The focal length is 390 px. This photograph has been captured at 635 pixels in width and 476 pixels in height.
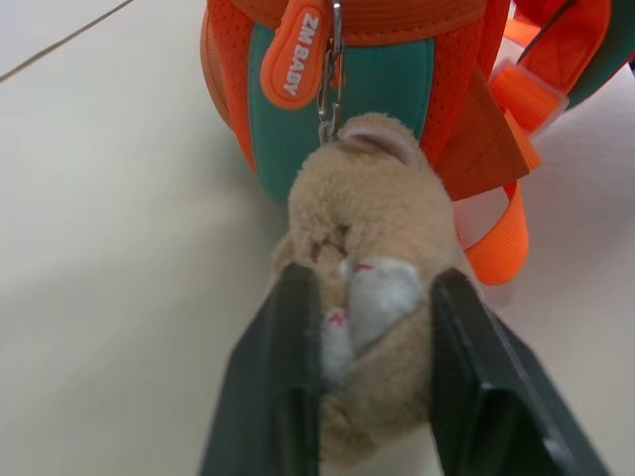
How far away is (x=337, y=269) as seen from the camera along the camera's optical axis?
3.27 inches

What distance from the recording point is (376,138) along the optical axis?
0.097 metres

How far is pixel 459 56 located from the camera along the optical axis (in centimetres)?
10.5

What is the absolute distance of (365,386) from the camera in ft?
0.237

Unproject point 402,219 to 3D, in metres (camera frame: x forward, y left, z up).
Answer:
(0.084, -0.018, 0.004)

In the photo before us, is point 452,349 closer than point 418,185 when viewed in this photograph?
Yes

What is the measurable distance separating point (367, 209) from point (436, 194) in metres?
0.019

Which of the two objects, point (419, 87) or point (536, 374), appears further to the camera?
point (419, 87)

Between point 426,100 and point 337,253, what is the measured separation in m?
0.058

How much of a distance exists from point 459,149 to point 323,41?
0.216 ft

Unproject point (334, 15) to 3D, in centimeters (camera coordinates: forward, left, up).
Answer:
(9.0, -0.4, 5.2)

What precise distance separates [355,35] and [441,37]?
0.023 meters

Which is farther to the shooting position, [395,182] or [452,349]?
[395,182]

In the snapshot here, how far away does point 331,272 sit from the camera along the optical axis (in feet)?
0.273

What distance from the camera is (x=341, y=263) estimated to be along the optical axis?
8.4 centimetres

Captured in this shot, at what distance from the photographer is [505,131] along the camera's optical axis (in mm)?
129

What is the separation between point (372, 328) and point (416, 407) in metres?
0.016

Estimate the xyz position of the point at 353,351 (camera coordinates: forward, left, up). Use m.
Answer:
(0.075, -0.007, -0.021)

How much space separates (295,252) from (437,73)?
0.064 meters

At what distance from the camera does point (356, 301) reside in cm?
7.7

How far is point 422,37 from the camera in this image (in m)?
0.099
